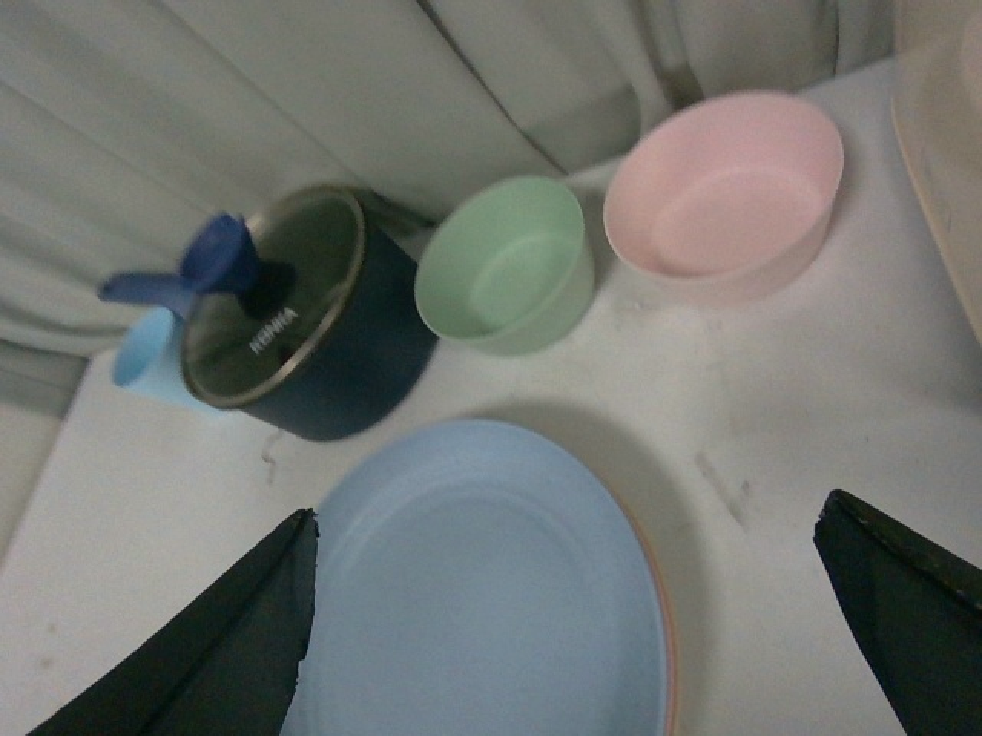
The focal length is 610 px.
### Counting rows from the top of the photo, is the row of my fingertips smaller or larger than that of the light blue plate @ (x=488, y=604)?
The row number is smaller for the fingertips.

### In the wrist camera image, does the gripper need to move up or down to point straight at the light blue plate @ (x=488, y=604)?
It's down.

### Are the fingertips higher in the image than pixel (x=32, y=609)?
Yes.

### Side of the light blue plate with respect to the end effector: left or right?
Left, no doubt.

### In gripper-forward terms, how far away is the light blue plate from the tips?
Still 14.1 cm.

